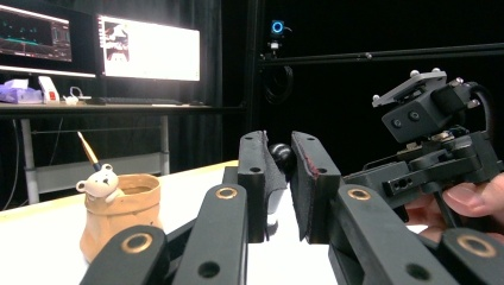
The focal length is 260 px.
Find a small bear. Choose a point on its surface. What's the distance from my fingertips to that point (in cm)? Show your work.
Where the fingertips would meet: at (274, 159), depth ≈ 11.4 cm
Small bear: at (100, 184), depth ≈ 24.2 cm
Forward = object depth - fingertip depth = 24.2 - 11.4 = 12.8 cm
Right of the fingertips ≈ -15.3 cm
Down from the fingertips ≈ 3.2 cm
Straight-line distance = sqrt(forward^2 + right^2 + down^2) = sqrt(12.8^2 + (-15.3)^2 + 3.2^2) = 20.2 cm
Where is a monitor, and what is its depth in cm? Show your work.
Position in the image: (149, 50)
Edges: (100, 45), (198, 50)
Size in the image = sqrt((198 - 100)^2 + (50 - 45)^2) = 98 px
Physical size ≈ 63.5 cm
Depth = focal length * physical size / size in the image = 260 * 63.5 / 98 = 168.5 cm
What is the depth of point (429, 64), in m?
1.02
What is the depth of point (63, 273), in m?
0.25
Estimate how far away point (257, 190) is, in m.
0.08
